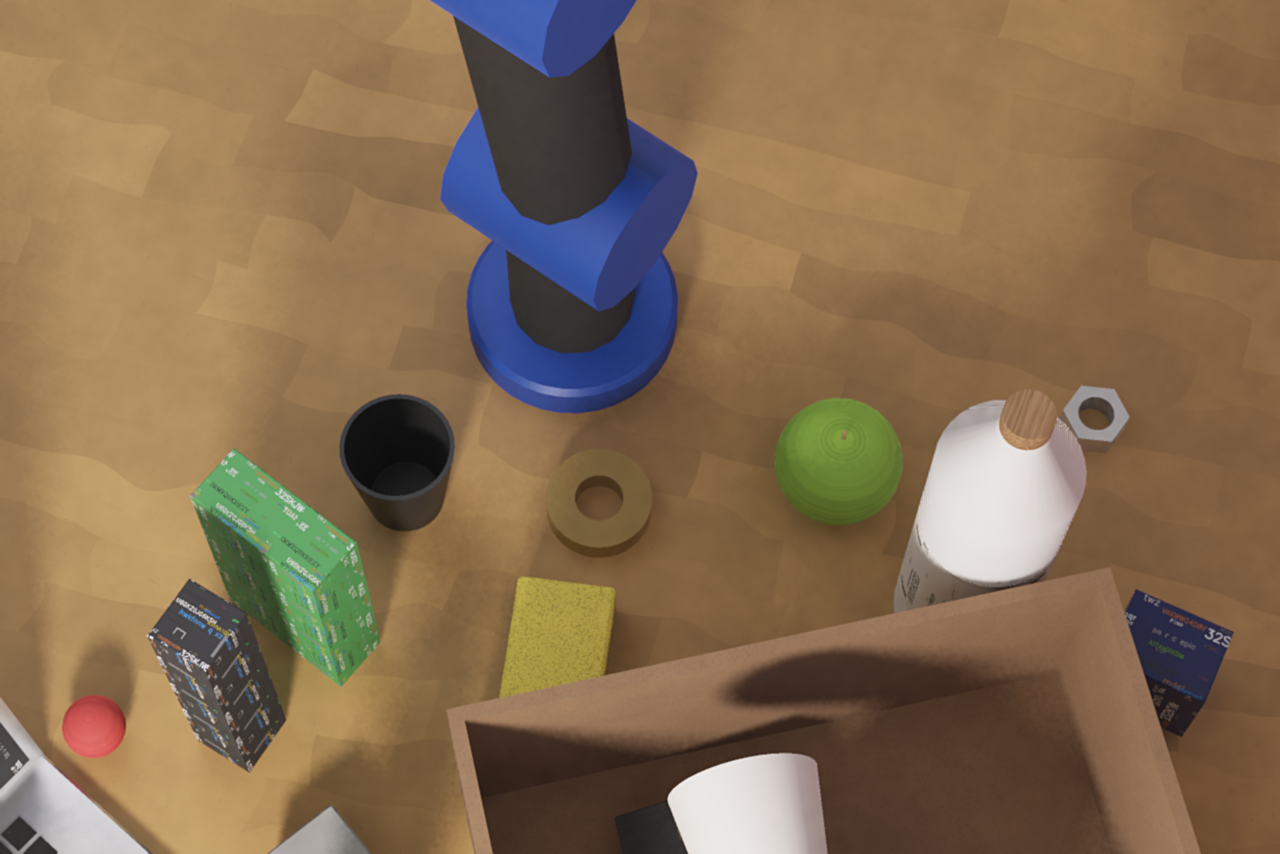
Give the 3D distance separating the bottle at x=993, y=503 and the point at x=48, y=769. Around 0.63 meters.
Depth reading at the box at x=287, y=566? Around 1.56 meters.
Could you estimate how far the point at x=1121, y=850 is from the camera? Around 1.65 meters.
